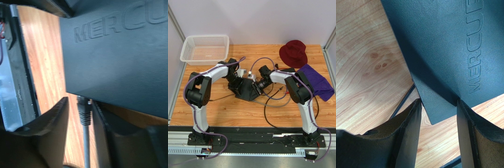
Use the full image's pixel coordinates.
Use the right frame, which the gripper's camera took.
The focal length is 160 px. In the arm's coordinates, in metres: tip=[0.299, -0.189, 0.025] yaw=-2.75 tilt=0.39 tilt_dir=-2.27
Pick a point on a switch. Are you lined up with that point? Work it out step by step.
Switch: at (464, 42)
Where the gripper would land: (438, 103)
Gap right in the picture ≈ 0.015 m
Gap up in the picture ≈ 0.064 m
Picture right, in the arm's axes = (cos(yaw), sin(yaw)) = (cos(-2.75), sin(-2.75)) = (-0.924, -0.382)
Picture up, in the arm's axes = (-sin(yaw), cos(yaw)) = (0.382, -0.924)
Move = gap right × picture right + gap up × picture up = 0.015 × (-0.924, -0.382) + 0.064 × (0.382, -0.924) = (0.011, -0.065) m
Goal = tip + move = (0.299, -0.189) + (0.011, -0.065) = (0.310, -0.254) m
Distance to move = √(0.011² + (-0.065)²) = 0.066 m
Lined up (within 0.02 m)? 0.066 ≥ 0.02, so no
